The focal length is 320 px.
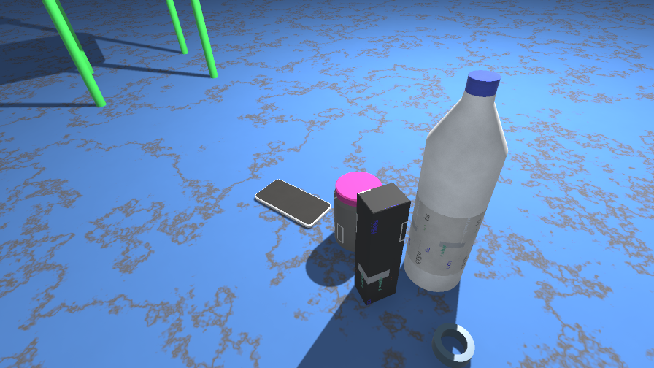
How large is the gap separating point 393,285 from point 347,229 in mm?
107

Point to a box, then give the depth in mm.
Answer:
(379,240), 387 mm

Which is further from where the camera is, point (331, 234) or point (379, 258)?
point (331, 234)

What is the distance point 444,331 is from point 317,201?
317 millimetres

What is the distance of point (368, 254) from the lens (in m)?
0.40

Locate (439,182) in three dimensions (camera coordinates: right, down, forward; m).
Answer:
(0.128, -0.001, 0.370)

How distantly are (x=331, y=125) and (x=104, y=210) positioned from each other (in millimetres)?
563

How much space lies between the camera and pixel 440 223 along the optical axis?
0.40 meters

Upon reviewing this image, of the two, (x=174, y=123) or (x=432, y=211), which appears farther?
(x=174, y=123)

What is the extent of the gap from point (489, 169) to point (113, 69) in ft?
4.96

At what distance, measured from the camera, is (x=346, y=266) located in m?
0.53

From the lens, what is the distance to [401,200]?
36.7 centimetres

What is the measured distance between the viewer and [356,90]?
1073 millimetres

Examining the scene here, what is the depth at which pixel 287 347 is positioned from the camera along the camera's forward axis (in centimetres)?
42.7

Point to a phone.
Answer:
[293, 203]

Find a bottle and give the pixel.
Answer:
(455, 185)

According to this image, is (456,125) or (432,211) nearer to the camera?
(456,125)

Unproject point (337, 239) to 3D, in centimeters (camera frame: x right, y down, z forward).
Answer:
(1.8, 9.5, 55.0)

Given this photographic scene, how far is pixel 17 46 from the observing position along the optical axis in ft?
5.44

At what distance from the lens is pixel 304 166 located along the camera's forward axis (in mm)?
746
